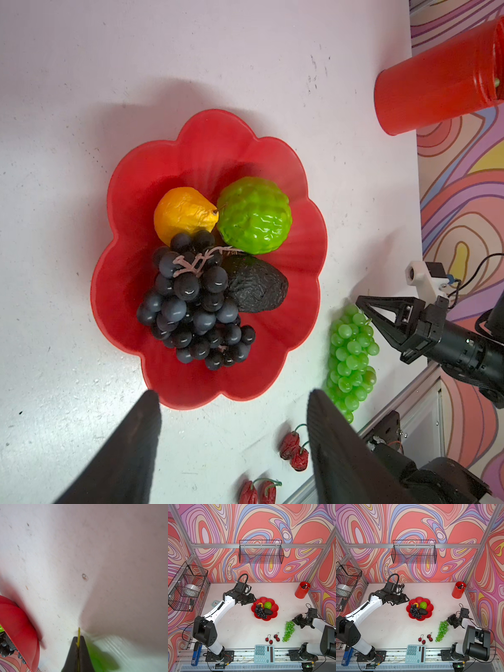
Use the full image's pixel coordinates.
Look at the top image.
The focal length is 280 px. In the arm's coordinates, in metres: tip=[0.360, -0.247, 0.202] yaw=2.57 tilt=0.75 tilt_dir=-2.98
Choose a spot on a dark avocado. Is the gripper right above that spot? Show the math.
Dark avocado: pixel (257, 284)
Spot straight below the gripper: (120, 319)
Error right in the picture ≈ 0.121 m
Error up in the picture ≈ 0.019 m
Picture right, in the arm's axes = (cos(yaw), sin(yaw)) = (cos(2.57), sin(2.57)) = (-0.841, 0.541)
Picture up, in the arm's axes = (-sin(yaw), cos(yaw)) = (-0.541, -0.841)
Move = error right × picture right + error up × picture up = 0.121 × (-0.841, 0.541) + 0.019 × (-0.541, -0.841) = (-0.112, 0.049) m
New position = tip + move = (0.360, -0.247) + (-0.112, 0.049) = (0.248, -0.198) m
Length of the move = √((-0.112)² + 0.049²) = 0.122 m
Lined up (within 0.02 m)? 0.122 ≥ 0.02, so no
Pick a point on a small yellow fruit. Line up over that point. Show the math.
Small yellow fruit: pixel (183, 213)
Spot straight below the gripper: (120, 319)
Error right in the picture ≈ 0.046 m
Error up in the picture ≈ 0.078 m
Picture right, in the arm's axes = (cos(yaw), sin(yaw)) = (cos(2.57), sin(2.57)) = (-0.841, 0.541)
Picture up, in the arm's axes = (-sin(yaw), cos(yaw)) = (-0.541, -0.841)
Move = error right × picture right + error up × picture up = 0.046 × (-0.841, 0.541) + 0.078 × (-0.541, -0.841) = (-0.081, -0.041) m
New position = tip + move = (0.360, -0.247) + (-0.081, -0.041) = (0.279, -0.288) m
Length of the move = √((-0.081)² + (-0.041)²) = 0.091 m
Lined up to begin with (within 0.02 m)? 0.091 ≥ 0.02, so no
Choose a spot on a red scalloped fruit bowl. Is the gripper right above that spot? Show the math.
Red scalloped fruit bowl: pixel (206, 144)
Spot straight below the gripper: (120, 319)
Error right in the picture ≈ 0.077 m
Error up in the picture ≈ 0.141 m
Picture right, in the arm's axes = (cos(yaw), sin(yaw)) = (cos(2.57), sin(2.57)) = (-0.841, 0.541)
Picture up, in the arm's axes = (-sin(yaw), cos(yaw)) = (-0.541, -0.841)
Move = error right × picture right + error up × picture up = 0.077 × (-0.841, 0.541) + 0.141 × (-0.541, -0.841) = (-0.141, -0.077) m
New position = tip + move = (0.360, -0.247) + (-0.141, -0.077) = (0.219, -0.324) m
Length of the move = √((-0.141)² + (-0.077)²) = 0.161 m
Lined up (within 0.02 m)? 0.161 ≥ 0.02, so no
